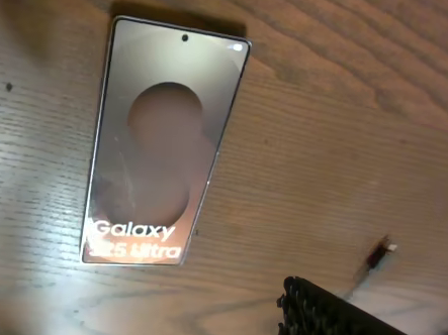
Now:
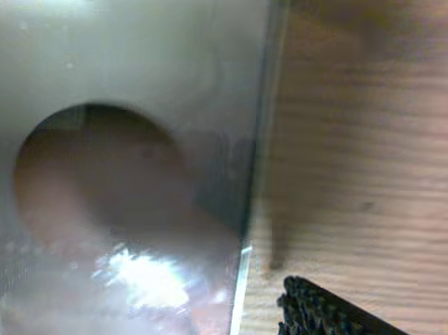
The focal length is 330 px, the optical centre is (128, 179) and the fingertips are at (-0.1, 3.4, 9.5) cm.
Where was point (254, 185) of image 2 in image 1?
[226, 127]
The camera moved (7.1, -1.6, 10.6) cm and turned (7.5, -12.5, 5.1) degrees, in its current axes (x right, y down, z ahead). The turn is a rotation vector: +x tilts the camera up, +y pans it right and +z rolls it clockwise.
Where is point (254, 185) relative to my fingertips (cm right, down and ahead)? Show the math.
In image 1: (226, 127)
Lens distortion: small
Without the rotation = (226, 127) rotated by (-7.5, 12.5, -5.1) degrees = (305, 155)
Parallax in x = 305 - 254 = 51 px
Pixels from centre = 305 - 128 = 177 px
Depth = (focal length · move right - pixels from centre · move ahead) / parallax = (330 · 7.1 - 177 · 10.6) / 51 = (2343 - 1876.2) / 51 = 466.8 / 51 = 9.2 cm
Right of the camera = (x - centre x) · depth / focal length = (254 - 128) · 9.2 / 330 = 3.5 cm
Down from the camera = (y - centre y) · depth / focal length = (185 - 179) · 9.2 / 330 = 0.2 cm
From the fingertips = (right, down, depth) - fingertips = (3.5, 0.2, 9.2) - (-0.1, 3.4, 9.5) = (3.6, -3.2, -0.3) cm
Would closing now pinch that exact spot? no
